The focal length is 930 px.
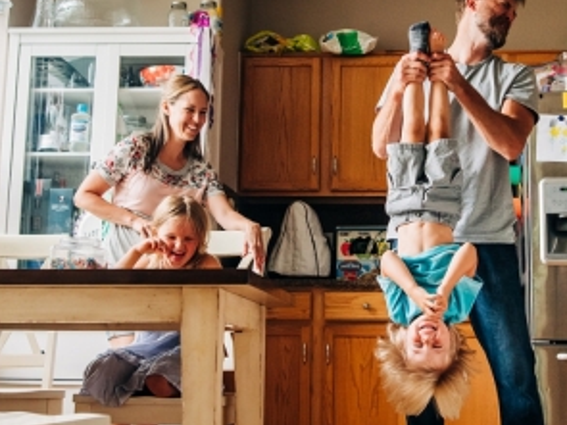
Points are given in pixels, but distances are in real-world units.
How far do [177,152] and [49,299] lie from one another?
1.09 m

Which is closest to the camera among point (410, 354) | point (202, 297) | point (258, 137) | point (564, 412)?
point (202, 297)

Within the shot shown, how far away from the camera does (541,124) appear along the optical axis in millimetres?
3864

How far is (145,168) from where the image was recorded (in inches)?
113

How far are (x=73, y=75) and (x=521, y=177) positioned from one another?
81.9 inches

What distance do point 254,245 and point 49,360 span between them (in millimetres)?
991

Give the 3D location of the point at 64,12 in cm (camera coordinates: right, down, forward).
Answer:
(-99, -91, 428)

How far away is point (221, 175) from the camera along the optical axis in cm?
449

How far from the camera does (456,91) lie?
2.17 metres

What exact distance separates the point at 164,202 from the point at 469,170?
2.71 ft

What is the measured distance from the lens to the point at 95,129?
413 centimetres

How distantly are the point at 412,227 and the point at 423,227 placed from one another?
0.03 meters

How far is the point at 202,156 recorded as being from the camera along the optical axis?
2.95 meters

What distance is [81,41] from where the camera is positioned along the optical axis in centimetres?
418

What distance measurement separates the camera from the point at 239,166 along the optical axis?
4763 millimetres

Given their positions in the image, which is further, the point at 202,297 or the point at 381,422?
the point at 381,422

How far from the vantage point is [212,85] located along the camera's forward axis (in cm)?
409

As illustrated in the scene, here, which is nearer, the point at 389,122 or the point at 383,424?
the point at 389,122

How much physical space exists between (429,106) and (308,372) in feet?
7.45

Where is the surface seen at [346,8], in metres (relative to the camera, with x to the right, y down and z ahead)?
(0.35, -1.12, 5.04)

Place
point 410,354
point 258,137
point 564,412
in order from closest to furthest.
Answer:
point 410,354 < point 564,412 < point 258,137

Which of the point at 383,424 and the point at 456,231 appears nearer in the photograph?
the point at 456,231

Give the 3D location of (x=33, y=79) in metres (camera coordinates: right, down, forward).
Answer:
(-1.11, -0.60, 4.23)
